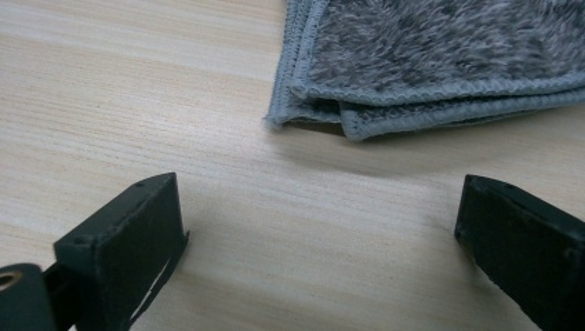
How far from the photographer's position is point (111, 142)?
0.115 meters

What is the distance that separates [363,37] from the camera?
116 millimetres

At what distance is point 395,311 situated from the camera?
88 millimetres

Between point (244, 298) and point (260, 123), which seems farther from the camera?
point (260, 123)

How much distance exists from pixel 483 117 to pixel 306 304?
8.6 cm

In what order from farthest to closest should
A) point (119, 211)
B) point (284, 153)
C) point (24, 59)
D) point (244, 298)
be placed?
point (24, 59), point (284, 153), point (244, 298), point (119, 211)

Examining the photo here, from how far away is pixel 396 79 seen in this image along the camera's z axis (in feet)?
0.317

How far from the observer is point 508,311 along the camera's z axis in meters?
0.088

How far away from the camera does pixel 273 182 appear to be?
108mm

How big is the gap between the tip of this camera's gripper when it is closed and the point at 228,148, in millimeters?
36

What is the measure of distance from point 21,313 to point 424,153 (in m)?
0.117

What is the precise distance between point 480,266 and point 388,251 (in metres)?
0.026

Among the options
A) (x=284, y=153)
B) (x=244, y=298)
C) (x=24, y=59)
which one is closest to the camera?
(x=244, y=298)

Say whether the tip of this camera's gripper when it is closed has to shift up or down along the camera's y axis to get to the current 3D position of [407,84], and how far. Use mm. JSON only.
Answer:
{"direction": "up", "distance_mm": 32}

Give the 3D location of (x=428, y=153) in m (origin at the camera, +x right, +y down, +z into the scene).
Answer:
(0.052, -0.004, 0.113)

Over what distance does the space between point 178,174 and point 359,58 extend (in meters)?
0.077

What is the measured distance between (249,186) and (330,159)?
3.2 centimetres

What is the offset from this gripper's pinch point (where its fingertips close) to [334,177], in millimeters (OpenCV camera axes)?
(7, -2, -4)

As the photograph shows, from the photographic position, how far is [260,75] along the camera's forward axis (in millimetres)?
132

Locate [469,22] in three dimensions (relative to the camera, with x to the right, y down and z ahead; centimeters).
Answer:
(5.7, -4.6, 9.6)

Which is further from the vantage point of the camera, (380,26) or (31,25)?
(31,25)

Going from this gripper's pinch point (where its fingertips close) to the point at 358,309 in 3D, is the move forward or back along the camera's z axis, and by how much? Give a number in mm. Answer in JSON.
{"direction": "back", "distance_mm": 24}

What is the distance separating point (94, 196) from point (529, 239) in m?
0.127

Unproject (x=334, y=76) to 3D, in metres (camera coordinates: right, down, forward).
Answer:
(0.014, -0.029, 0.098)

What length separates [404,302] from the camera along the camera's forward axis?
0.089 meters

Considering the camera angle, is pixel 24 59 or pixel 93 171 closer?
pixel 93 171

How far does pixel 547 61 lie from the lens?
94 mm
